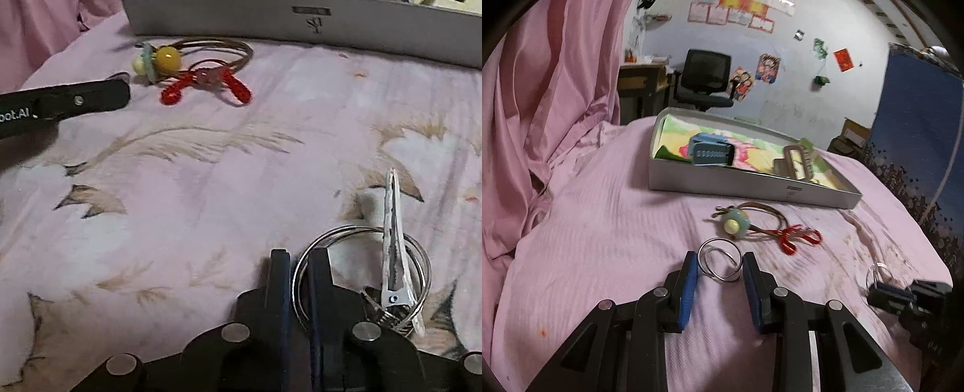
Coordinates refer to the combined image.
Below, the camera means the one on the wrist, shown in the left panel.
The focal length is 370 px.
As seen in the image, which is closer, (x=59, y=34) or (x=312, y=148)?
(x=312, y=148)

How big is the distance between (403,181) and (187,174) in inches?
3.21

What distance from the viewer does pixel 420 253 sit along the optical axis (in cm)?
11.0

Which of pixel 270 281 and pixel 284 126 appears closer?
pixel 270 281

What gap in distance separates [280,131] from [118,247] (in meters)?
0.078

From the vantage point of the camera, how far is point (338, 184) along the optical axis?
0.132 metres

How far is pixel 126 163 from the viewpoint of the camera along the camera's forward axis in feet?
0.463

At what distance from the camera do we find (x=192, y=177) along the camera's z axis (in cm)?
13.4

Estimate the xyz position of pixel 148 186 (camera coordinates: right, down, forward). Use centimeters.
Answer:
(-3.4, -0.3, 13.1)

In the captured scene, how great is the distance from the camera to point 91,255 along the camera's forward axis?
11.5 centimetres

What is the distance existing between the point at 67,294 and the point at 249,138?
9.1 cm

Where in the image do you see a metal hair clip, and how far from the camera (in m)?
(391, 236), 0.107 m

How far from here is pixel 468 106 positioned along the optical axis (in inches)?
5.62

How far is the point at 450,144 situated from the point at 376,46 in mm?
86

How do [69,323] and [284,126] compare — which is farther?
[284,126]

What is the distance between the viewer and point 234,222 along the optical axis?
0.124 m

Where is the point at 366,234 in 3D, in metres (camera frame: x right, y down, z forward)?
(0.042, 0.014, 0.119)

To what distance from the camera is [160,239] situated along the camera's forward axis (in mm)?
119
